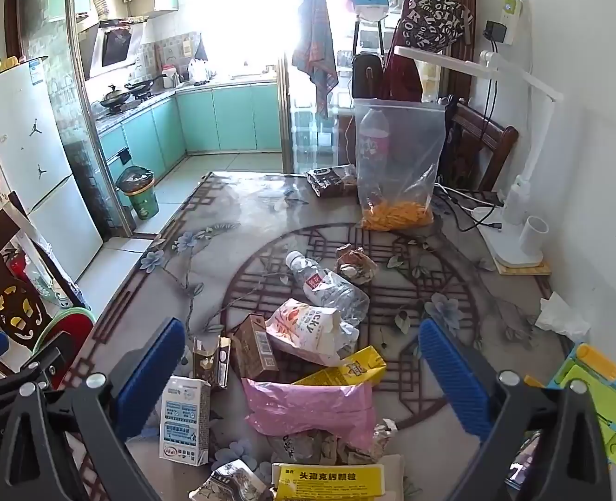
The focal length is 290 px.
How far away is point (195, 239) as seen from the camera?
0.587 metres

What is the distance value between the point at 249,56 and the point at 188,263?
112.30 inches

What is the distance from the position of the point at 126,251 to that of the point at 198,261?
1541 mm

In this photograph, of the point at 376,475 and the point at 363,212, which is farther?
the point at 363,212

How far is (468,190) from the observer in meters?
0.711

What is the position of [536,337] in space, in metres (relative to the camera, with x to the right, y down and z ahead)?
(0.400, 0.157, 0.366)

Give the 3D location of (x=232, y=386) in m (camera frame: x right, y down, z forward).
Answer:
(-0.101, 0.187, 0.351)

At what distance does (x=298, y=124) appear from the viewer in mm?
1179

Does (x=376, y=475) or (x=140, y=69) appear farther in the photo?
(x=140, y=69)

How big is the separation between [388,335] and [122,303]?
47.2cm

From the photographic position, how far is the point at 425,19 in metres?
0.638

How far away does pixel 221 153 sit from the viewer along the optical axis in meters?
2.788

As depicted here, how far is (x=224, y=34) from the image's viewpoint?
231.7cm

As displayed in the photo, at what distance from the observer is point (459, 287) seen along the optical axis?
467 mm

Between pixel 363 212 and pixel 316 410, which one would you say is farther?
pixel 363 212

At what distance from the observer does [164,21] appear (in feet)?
7.136

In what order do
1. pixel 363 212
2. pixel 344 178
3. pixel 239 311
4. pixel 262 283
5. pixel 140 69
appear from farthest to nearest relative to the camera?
pixel 140 69
pixel 344 178
pixel 363 212
pixel 262 283
pixel 239 311

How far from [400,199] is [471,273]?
0.213 m

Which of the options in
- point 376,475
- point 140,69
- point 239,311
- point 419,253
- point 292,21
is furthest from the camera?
point 140,69

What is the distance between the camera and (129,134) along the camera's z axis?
185.9 centimetres

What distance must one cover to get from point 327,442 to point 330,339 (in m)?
0.116

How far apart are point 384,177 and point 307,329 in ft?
1.207

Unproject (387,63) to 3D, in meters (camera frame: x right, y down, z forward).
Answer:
(0.295, -0.682, 0.856)
